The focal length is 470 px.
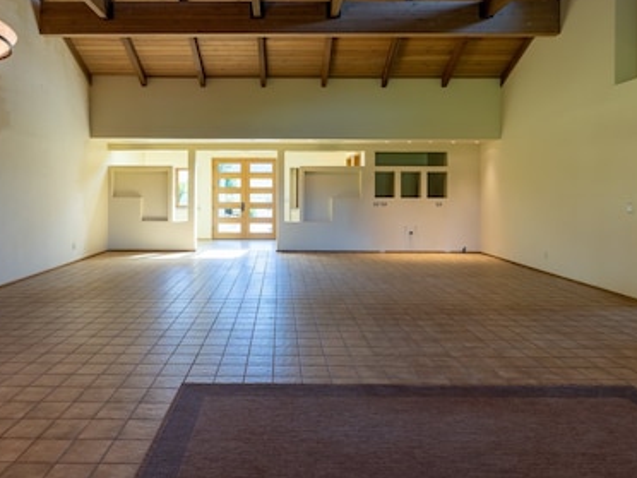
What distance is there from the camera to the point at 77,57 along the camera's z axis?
7.73 m

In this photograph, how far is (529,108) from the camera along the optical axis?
26.4ft

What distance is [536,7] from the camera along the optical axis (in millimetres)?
6814

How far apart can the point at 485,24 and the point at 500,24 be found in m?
0.23

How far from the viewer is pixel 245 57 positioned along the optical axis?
8006 mm

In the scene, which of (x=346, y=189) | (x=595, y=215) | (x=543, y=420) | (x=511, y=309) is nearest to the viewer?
(x=543, y=420)

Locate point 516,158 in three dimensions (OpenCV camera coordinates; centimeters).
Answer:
(347, -147, 868)

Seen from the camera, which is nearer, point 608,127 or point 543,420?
point 543,420

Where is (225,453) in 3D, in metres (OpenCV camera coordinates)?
(-0.47, 1.04, 2.43)

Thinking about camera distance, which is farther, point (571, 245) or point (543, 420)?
point (571, 245)

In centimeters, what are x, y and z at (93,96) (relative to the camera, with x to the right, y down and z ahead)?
(-428, -270, 842)

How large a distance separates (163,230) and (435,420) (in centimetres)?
815

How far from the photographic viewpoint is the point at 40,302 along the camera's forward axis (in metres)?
5.30

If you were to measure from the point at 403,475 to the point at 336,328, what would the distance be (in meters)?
2.37

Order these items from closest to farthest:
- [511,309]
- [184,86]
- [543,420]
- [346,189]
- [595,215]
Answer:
1. [543,420]
2. [511,309]
3. [595,215]
4. [184,86]
5. [346,189]

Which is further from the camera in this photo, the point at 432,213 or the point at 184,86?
the point at 432,213

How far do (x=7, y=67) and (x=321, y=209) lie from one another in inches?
251

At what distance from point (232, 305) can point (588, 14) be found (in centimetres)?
588

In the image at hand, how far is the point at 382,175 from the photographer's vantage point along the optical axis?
1025cm

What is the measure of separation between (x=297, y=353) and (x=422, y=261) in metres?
5.73

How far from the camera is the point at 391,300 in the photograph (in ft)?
19.2

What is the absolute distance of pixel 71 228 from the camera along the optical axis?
7945 millimetres

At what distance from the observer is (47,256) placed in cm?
711
